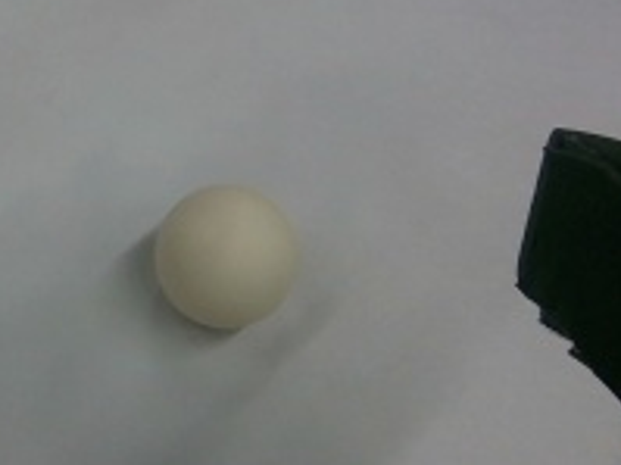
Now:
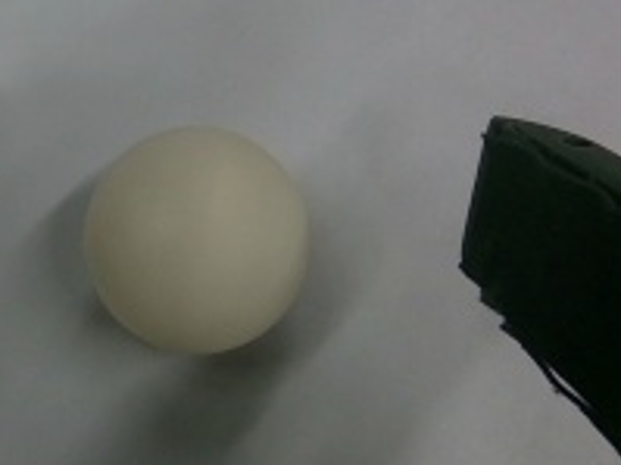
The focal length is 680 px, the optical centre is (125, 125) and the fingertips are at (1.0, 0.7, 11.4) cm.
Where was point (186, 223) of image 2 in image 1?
[220, 229]
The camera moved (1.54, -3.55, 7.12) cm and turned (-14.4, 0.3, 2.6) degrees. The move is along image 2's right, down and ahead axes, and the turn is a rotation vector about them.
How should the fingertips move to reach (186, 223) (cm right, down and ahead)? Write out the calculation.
Same point in image 1: (220, 229)
Lens distortion: small
Corrected for the turn = (220, 229) rotated by (14.4, -0.3, -2.6) degrees = (217, 53)
Disparity in y = 53 − 223 = -170 px
Pixels from centre = 53 − 125 = -72 px
Depth = (focal length × move down − pixels from centre × move ahead) ÷ disparity = (680 × (-3.55) − (-72) × 7.12) ÷ (-170) = (-2414 − (-512.64)) ÷ (-170) = -1901.36 ÷ (-170) = 11.2 cm
Right of the camera = (x − centre x) × depth ÷ focal length = (186 − 125) × 11.2 ÷ 680 = 1.0 cm
Down from the camera = (y − centre y) × depth ÷ focal length = (223 − 125) × 11.2 ÷ 680 = 1.6 cm
From the fingertips = (right, down, depth) − fingertips = (1.0, 1.6, 11.2) − (1.0, 0.7, 11.4) = (0.0, 0.9, -0.2) cm
Between the fingers? yes
